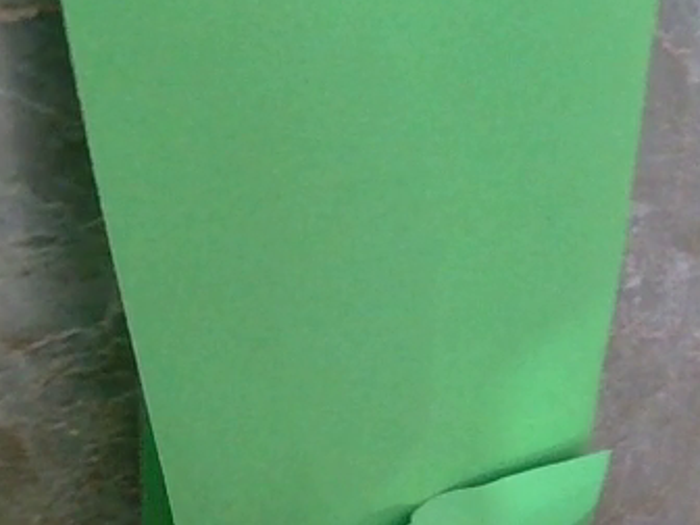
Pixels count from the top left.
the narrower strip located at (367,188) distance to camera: 10.4 cm
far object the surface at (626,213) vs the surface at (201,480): the surface at (626,213)
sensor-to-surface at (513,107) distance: 12.2 cm
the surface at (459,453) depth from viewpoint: 12.8 cm
